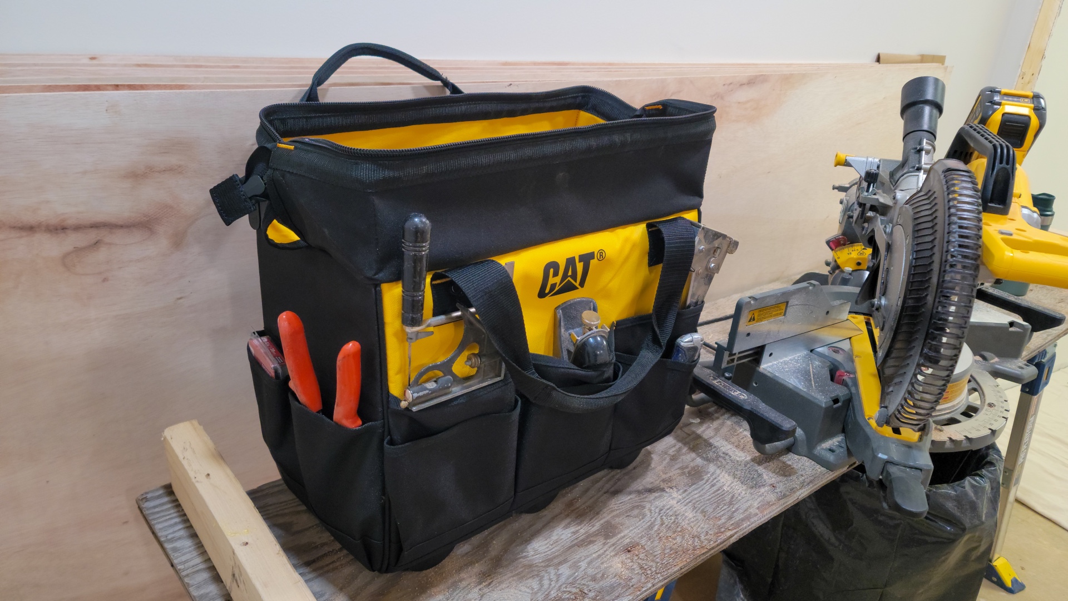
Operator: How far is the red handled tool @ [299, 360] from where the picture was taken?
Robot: around 28.7 inches
